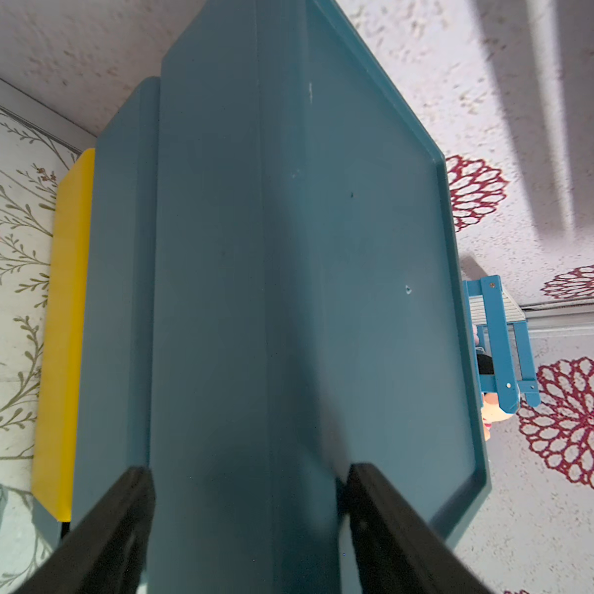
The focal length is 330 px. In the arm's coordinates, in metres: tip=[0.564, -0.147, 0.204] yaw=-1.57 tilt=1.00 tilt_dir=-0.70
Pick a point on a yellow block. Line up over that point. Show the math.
Yellow block: pixel (55, 446)
Going straight down, the gripper lands at: (55, 421)
Gap right in the image ~ -0.016 m
Gap up in the image ~ -0.006 m
Image right, in the arm's axes = (cos(yaw), sin(yaw)) = (cos(-1.57), sin(-1.57)) = (0.001, -1.000)
Image up, in the arm's axes = (-sin(yaw), cos(yaw)) = (1.000, 0.001)
Move = gap right * image right + gap up * image up = -0.016 * (0.001, -1.000) + (-0.006) * (1.000, 0.001) = (-0.006, 0.016) m
New position = tip + move = (0.564, -0.147) + (-0.006, 0.016) = (0.558, -0.131) m
Length of the move = sqrt((-0.006)**2 + 0.016**2) = 0.017 m
Lined up to begin with (within 0.02 m)? 0.017 < 0.02, so yes
